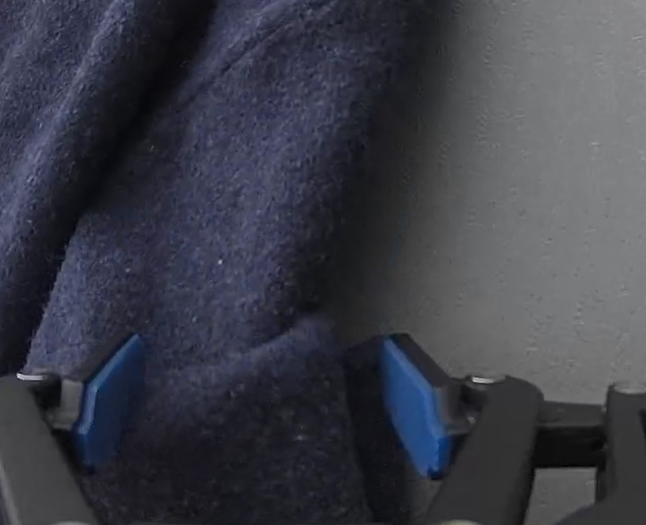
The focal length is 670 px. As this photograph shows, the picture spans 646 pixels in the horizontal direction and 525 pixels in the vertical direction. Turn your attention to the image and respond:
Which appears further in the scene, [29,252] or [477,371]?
[29,252]

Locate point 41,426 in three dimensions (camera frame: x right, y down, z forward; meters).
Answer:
(-0.036, 0.022, 0.081)

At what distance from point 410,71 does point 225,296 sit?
0.10 meters

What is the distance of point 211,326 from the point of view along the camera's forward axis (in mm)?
152

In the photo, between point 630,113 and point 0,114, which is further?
point 0,114

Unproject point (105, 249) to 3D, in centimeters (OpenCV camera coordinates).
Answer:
(-5.9, -0.3, 17.6)

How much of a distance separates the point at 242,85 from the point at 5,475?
0.460 ft

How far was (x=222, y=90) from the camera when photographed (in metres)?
0.19

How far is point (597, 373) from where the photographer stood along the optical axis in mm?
169

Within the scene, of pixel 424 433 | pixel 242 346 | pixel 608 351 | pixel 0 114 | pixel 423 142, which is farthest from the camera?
pixel 0 114

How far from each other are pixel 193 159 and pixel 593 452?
13.6 centimetres

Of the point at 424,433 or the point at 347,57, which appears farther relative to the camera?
the point at 347,57

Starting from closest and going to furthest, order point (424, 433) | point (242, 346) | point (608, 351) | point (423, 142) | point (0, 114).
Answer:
1. point (424, 433)
2. point (242, 346)
3. point (608, 351)
4. point (423, 142)
5. point (0, 114)

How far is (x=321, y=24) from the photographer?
0.571 feet

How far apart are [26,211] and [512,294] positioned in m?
0.16

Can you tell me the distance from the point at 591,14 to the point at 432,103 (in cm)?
5.7

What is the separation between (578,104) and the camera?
0.18 metres

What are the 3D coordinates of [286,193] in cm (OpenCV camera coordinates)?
(-0.9, -1.6, 15.6)

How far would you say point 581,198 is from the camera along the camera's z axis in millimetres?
177

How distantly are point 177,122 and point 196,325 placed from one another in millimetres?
74

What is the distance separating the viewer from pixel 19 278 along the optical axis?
213mm

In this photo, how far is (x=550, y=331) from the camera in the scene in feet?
0.58

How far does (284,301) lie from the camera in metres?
0.15
